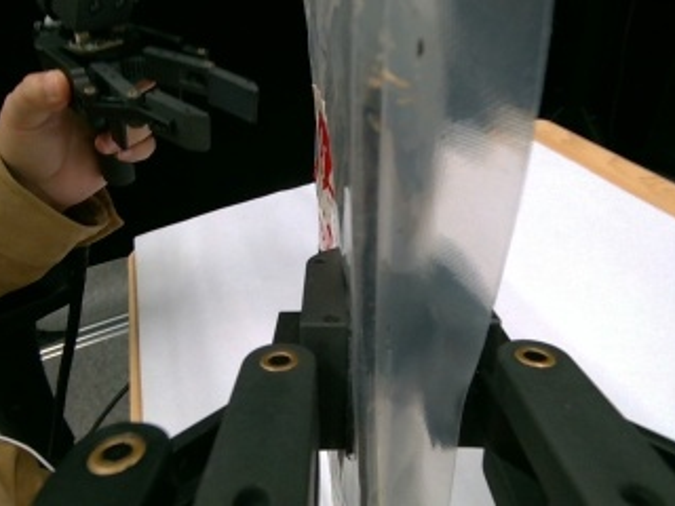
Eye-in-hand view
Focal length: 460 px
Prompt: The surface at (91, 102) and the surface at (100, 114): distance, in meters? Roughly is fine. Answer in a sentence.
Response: The distance from the surface at (91, 102) to the surface at (100, 114) is 0.01 m.

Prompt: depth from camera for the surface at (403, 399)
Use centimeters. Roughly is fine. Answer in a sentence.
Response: From where the picture was taken, the surface at (403, 399) is about 7 cm away.

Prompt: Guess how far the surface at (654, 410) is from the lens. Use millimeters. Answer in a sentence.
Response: The surface at (654, 410) appears at a camera distance of 294 mm.

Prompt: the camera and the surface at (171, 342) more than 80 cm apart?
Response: No.

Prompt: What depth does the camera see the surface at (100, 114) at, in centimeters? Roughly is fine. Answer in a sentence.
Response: The camera sees the surface at (100, 114) at a depth of 28 cm.

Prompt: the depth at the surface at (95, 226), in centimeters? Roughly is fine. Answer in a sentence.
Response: In this image, the depth of the surface at (95, 226) is roughly 38 cm.

